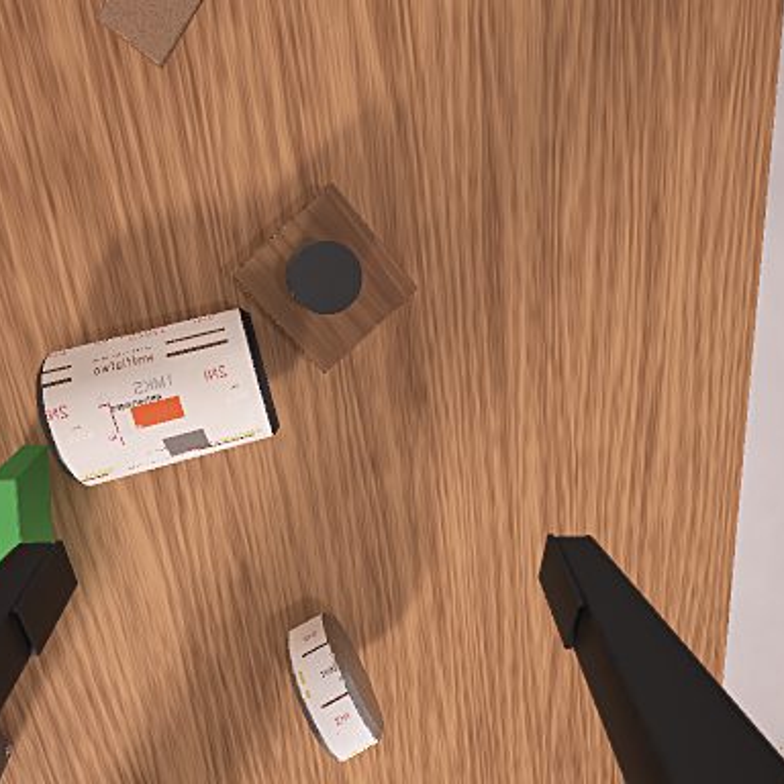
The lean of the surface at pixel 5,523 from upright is 90 deg.
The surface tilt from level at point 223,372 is 19 deg.
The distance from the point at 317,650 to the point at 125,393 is 20.0 cm.
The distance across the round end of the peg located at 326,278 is 3.7 cm.
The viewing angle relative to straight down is 22 deg.
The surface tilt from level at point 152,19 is 0 deg.
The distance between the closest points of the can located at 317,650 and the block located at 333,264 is 16.7 cm.
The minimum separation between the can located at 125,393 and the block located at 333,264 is 0.7 cm.
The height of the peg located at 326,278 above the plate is 2.9 cm.
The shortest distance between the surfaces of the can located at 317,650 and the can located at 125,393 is 13.7 cm.
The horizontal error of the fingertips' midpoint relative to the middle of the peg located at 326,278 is 5.6 cm.
